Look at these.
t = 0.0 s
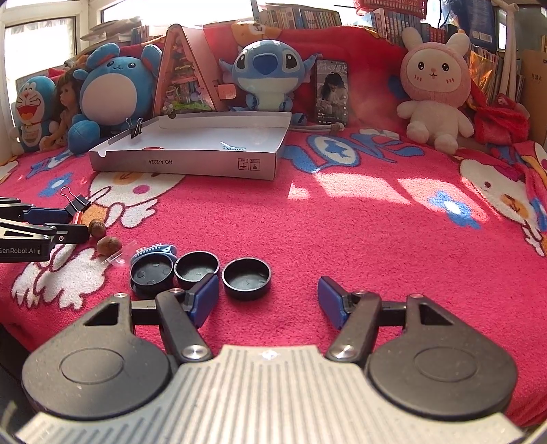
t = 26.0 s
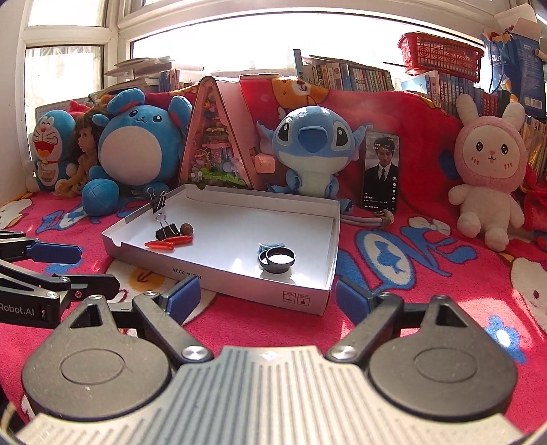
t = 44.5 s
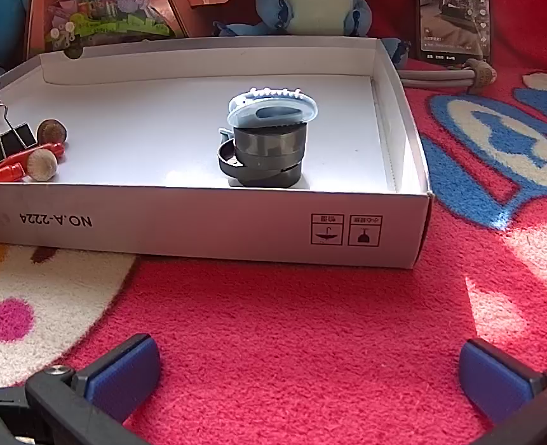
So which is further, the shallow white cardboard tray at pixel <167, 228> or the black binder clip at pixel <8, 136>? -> the black binder clip
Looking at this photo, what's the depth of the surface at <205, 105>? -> approximately 12.6 inches
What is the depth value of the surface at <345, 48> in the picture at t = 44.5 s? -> approximately 13.7 inches
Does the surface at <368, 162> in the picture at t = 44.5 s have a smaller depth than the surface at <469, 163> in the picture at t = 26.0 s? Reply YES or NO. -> YES
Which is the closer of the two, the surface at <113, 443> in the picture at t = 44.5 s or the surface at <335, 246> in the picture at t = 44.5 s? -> the surface at <113, 443> in the picture at t = 44.5 s
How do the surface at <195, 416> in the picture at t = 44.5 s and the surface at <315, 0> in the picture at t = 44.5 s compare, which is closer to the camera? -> the surface at <195, 416> in the picture at t = 44.5 s
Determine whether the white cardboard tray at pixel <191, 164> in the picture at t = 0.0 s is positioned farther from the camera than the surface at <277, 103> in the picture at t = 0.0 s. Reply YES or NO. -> NO
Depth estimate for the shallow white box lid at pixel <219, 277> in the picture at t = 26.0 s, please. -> approximately 9.9 inches
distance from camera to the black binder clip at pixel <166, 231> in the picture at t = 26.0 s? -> approximately 13.8 inches
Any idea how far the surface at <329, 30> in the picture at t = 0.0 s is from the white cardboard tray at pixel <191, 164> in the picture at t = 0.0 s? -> approximately 18.7 inches
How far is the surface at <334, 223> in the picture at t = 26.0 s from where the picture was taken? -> approximately 15.6 inches
